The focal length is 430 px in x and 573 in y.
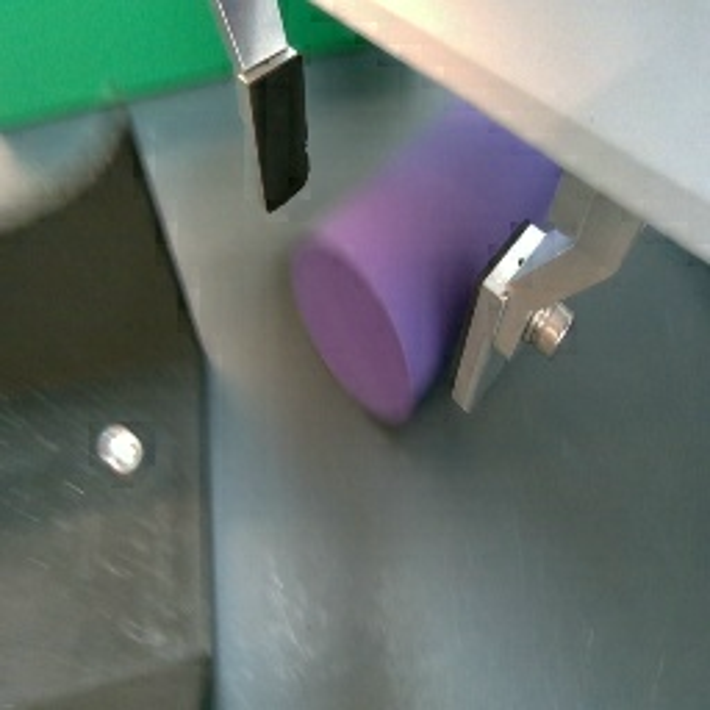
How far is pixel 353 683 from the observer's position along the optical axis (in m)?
0.115

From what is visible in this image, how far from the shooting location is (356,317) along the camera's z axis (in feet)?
0.399

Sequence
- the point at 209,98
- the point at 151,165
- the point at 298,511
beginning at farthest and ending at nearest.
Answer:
the point at 209,98, the point at 151,165, the point at 298,511

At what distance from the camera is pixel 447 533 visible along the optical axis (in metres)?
0.132

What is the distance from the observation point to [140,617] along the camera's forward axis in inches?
4.47

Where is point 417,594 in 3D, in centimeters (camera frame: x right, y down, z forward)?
(2.0, 5.2, 12.5)

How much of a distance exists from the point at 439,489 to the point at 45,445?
12.3 cm

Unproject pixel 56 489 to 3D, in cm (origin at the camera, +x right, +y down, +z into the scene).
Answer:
(-8.6, 3.0, 12.6)

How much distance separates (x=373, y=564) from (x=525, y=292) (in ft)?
0.236

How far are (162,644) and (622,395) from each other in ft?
0.524

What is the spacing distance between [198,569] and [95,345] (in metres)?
0.061

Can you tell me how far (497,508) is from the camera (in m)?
0.136

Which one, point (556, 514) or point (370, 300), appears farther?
point (556, 514)

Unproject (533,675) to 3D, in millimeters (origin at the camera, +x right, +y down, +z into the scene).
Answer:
(51, 66, 117)

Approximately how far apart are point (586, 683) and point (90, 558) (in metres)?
0.139

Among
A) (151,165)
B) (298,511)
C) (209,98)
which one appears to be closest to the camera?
(298,511)

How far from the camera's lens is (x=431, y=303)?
0.383 ft

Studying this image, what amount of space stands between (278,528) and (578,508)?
94 millimetres

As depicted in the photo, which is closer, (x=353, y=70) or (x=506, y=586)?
(x=506, y=586)

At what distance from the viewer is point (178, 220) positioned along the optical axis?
18.3 cm

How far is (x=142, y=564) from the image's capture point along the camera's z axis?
0.119 metres

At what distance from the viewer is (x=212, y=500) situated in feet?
0.438

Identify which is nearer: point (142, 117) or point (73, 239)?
point (73, 239)
